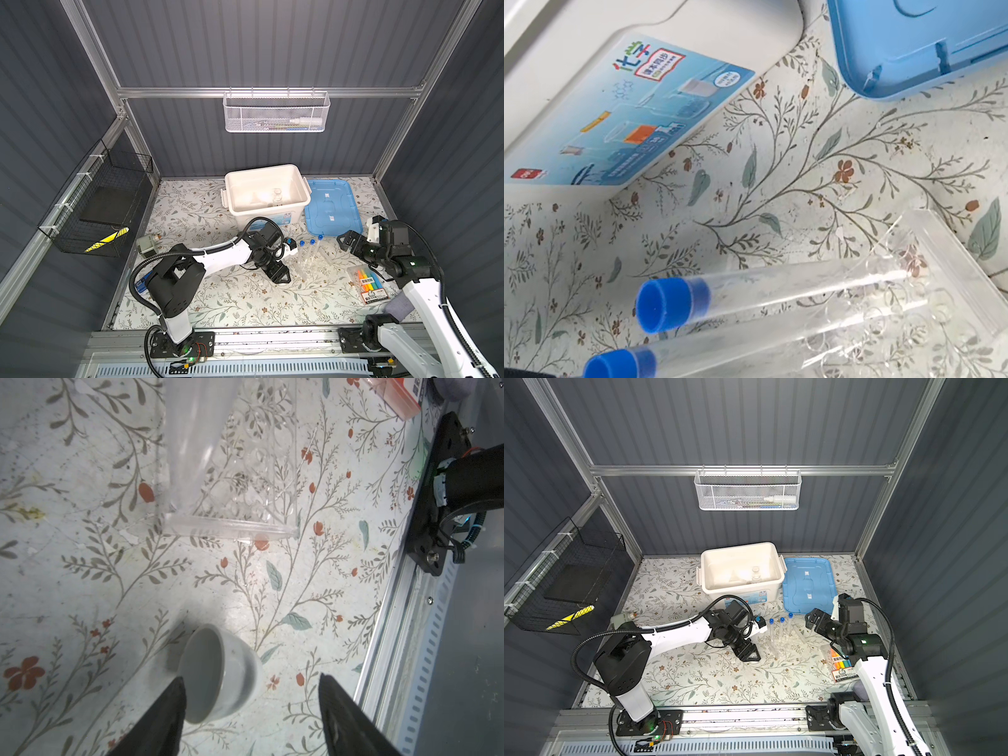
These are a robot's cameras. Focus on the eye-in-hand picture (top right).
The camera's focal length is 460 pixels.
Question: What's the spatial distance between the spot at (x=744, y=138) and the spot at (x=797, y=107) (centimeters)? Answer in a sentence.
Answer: From the spot at (x=744, y=138) to the spot at (x=797, y=107) it is 5.7 centimeters.

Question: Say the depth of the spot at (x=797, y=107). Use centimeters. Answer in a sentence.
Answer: From where the picture was taken, the spot at (x=797, y=107) is about 35.2 centimeters away.

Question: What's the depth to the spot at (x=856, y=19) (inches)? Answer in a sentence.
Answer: In this image, the depth of the spot at (x=856, y=19) is roughly 12.2 inches.

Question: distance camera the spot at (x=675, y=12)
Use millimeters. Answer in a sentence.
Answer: Looking through the camera, the spot at (x=675, y=12) is about 282 millimeters away.

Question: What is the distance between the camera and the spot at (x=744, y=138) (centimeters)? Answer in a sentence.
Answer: The camera is separated from the spot at (x=744, y=138) by 38.9 centimeters.

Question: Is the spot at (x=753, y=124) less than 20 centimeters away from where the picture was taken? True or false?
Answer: false

